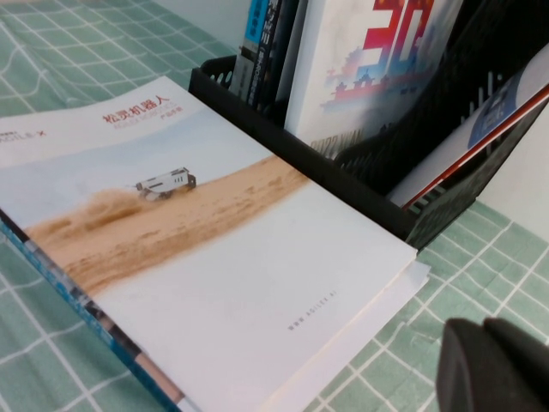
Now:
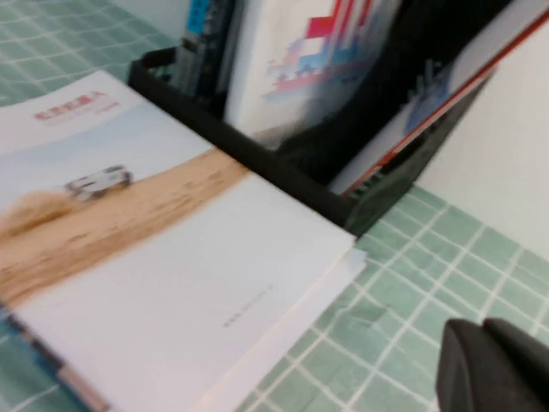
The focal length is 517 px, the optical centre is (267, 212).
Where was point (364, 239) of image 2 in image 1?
[425, 253]
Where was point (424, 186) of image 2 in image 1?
[485, 202]
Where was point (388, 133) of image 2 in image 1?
[454, 146]
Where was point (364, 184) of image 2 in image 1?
[424, 197]
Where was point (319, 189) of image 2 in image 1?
[379, 200]
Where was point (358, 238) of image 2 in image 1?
[418, 251]
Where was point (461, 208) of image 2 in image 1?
[526, 226]
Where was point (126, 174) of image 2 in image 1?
[190, 177]
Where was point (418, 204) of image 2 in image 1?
[479, 220]
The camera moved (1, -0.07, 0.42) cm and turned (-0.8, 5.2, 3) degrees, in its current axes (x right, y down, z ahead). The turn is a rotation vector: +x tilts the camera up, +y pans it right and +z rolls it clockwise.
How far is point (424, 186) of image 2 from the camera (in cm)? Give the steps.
In image 1: (485, 202)
Lens distortion: small
Corrected for the turn = (485, 202) rotated by (0.8, -5.2, -3) degrees = (431, 185)
Parallax in x = 431 - 424 = 7 px, too small to triangulate
Estimated depth ≈ 61.9 cm
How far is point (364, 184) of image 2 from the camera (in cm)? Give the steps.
In image 1: (424, 197)
Lens distortion: small
Corrected for the turn = (424, 197) rotated by (0.8, -5.2, -3) degrees = (373, 183)
Parallax in x = 373 - 364 = 9 px, too small to triangulate
Estimated depth ≈ 46.1 cm
